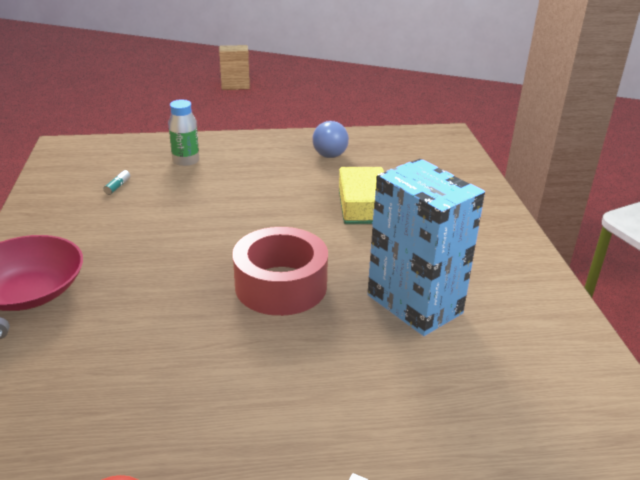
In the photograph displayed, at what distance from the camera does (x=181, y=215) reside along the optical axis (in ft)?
3.024

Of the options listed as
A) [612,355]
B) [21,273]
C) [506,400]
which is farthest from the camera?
[21,273]

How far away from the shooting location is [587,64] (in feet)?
6.311

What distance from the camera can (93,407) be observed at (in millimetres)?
634

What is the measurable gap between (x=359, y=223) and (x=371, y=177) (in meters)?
0.076

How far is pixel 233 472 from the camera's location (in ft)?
1.894

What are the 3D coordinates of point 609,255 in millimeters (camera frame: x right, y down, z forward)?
(1040, 56, 2432)

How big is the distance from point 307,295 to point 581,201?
1685mm

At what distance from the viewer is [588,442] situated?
0.612 m

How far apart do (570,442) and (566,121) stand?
5.209 feet

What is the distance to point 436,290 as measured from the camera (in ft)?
2.293

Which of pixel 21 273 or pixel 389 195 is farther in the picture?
pixel 21 273

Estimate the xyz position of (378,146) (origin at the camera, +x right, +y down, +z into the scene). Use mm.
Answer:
(96, -154, 1114)

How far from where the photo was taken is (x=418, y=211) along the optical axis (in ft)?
2.180

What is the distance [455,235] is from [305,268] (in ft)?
0.558

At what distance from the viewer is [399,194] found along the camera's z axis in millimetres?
678

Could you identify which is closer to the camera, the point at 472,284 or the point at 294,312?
the point at 294,312
